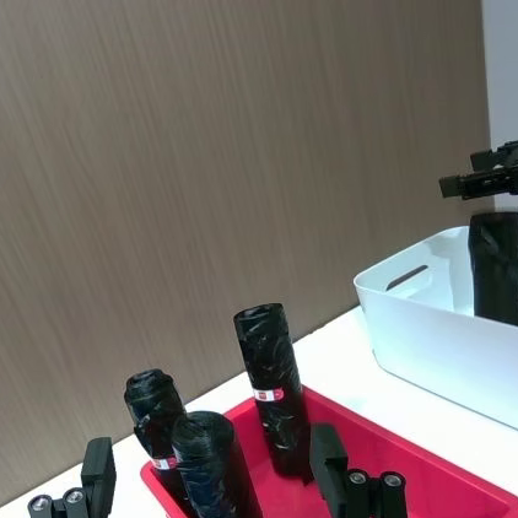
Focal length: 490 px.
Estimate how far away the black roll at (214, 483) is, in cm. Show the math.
True size: about 4.0 cm
Endpoints: (188, 492), (248, 472)
Size in pixels = sqrt((248 - 188)^2 + (492 - 472)^2) = 63 px
Depth = focal length * true size / size in pixels = 490 * 4.0 / 63 = 31.1 cm
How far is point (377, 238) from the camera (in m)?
0.74
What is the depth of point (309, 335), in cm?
70.8
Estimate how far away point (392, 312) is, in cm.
50.7
